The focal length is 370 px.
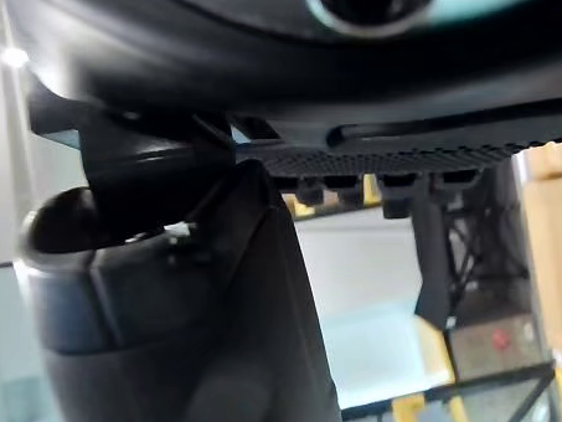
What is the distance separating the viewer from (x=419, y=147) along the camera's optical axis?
2.96 inches

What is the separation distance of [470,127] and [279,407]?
2.33 inches

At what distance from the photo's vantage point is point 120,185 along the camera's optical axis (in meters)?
0.065

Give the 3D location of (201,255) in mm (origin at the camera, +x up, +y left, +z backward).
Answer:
(-6, 10, -52)

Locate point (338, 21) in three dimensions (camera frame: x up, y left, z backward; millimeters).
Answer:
(24, -8, -50)

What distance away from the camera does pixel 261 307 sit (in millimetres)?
62

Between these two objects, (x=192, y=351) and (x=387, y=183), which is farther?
(x=387, y=183)

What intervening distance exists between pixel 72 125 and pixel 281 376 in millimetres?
53

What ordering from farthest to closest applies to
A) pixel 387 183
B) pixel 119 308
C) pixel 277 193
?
1. pixel 387 183
2. pixel 277 193
3. pixel 119 308

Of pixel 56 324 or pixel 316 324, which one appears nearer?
pixel 56 324

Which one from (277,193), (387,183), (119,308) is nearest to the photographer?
(119,308)

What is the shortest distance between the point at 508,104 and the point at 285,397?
6.1cm

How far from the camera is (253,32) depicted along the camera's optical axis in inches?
2.04

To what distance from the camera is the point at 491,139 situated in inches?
2.74

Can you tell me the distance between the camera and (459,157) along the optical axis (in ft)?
0.265

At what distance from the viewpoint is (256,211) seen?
6.7 centimetres

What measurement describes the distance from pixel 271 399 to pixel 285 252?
0.087 ft

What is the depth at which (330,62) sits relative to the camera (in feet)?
0.174

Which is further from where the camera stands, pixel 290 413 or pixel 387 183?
pixel 387 183

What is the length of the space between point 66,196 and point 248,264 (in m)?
0.034

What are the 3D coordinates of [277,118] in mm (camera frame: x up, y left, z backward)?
(15, 0, -62)

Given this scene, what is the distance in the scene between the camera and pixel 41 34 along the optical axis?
58 millimetres
